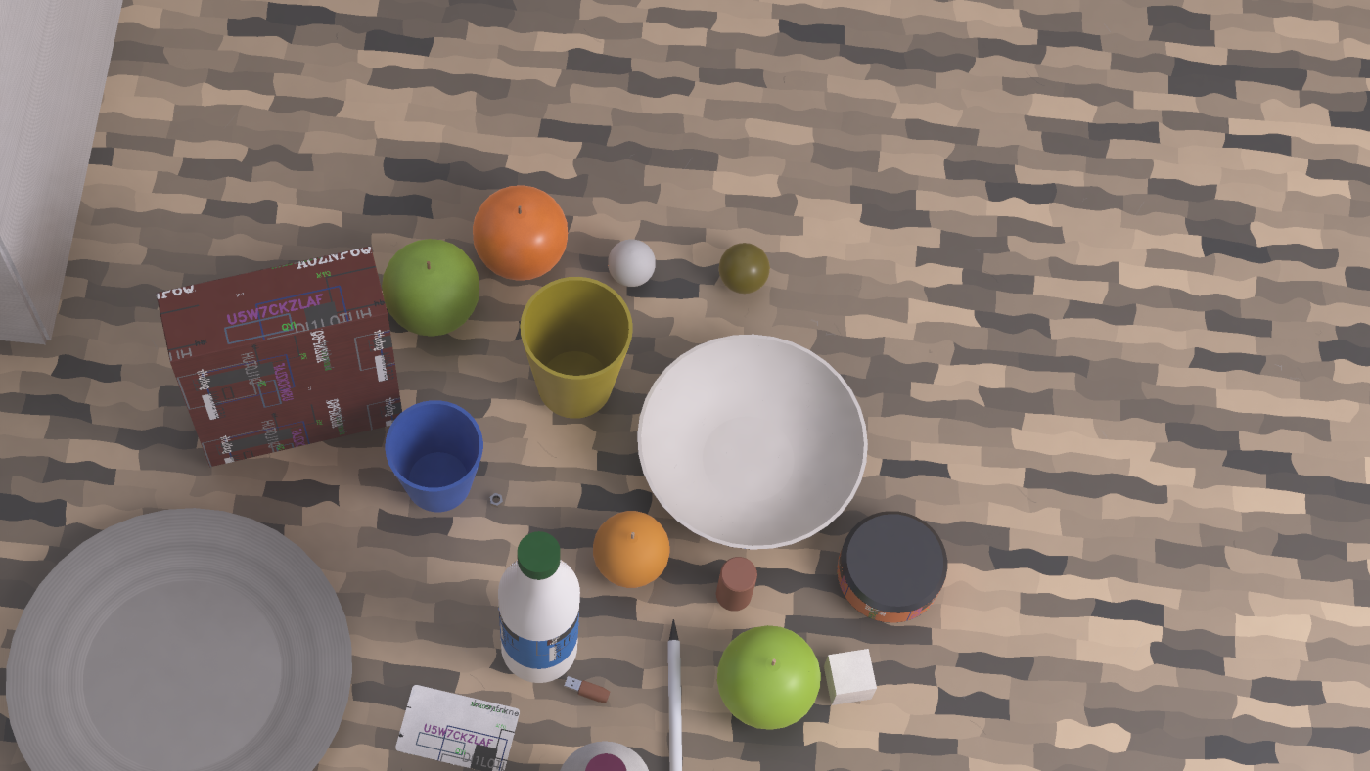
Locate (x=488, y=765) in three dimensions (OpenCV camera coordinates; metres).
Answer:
(-0.151, 0.293, 1.766)

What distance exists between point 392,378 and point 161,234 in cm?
28.2

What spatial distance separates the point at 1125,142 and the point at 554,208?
515 millimetres

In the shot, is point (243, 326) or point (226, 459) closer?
point (243, 326)

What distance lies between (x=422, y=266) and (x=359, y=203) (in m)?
0.13

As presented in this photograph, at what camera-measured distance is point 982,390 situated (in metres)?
1.91

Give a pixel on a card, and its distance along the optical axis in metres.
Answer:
[457,729], 1.775 metres

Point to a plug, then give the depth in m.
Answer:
[587, 690], 1.782 m

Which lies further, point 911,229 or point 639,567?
point 911,229

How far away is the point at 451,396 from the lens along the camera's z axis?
6.179 feet

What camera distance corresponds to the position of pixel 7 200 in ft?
5.63

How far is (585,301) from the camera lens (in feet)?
6.01

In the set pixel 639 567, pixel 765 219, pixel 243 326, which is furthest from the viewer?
pixel 765 219

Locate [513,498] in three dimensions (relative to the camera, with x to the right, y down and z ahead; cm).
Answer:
(-13.9, 9.1, 185.2)

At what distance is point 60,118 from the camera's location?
72.52 inches

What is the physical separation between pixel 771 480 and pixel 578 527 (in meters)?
0.16

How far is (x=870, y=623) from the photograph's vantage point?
5.999 ft

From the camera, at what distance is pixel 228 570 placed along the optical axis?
1.81m

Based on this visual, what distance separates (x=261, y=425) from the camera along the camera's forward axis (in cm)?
179.8
